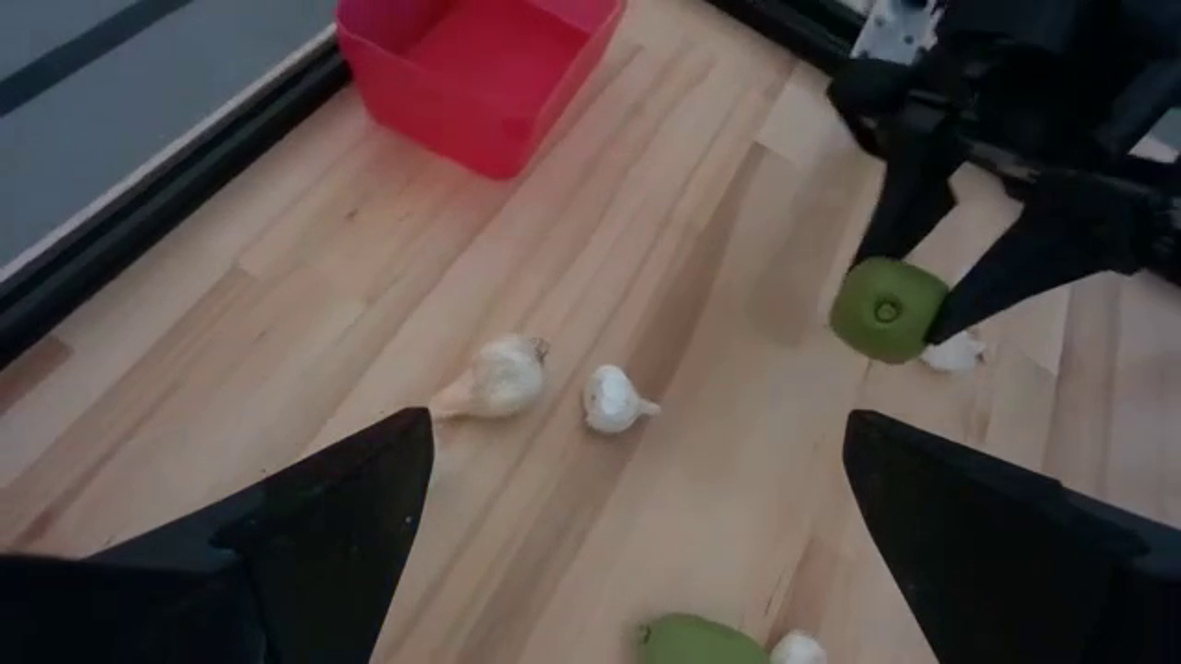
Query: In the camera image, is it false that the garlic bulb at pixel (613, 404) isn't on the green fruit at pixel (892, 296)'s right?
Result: no
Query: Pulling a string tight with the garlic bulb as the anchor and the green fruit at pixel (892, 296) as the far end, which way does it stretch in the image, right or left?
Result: right
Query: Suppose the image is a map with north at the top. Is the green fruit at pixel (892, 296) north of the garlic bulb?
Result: yes
